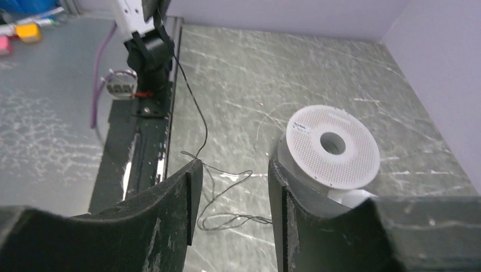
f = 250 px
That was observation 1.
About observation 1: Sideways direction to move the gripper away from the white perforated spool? left
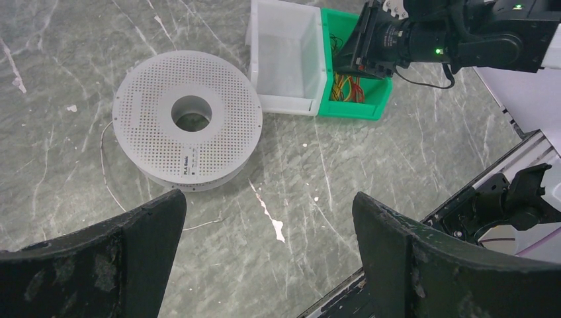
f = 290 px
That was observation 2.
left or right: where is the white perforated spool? left
